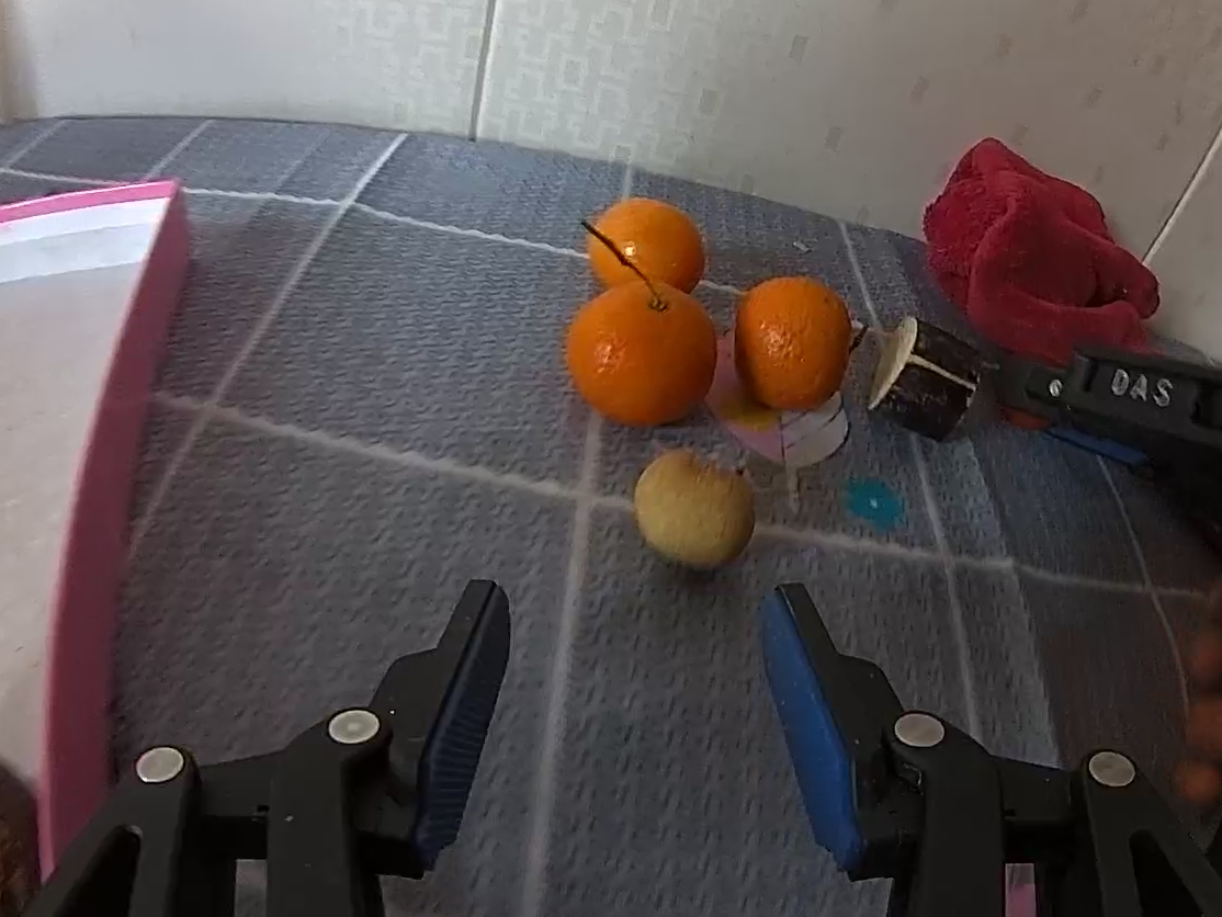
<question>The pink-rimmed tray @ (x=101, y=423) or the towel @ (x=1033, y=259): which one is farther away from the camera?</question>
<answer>The towel.</answer>
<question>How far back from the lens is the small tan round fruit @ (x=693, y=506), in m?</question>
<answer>0.149 m.</answer>
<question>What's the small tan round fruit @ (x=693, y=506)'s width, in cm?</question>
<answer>2.9 cm.</answer>
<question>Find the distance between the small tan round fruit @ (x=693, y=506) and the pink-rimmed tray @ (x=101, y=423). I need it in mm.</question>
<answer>136 mm.</answer>
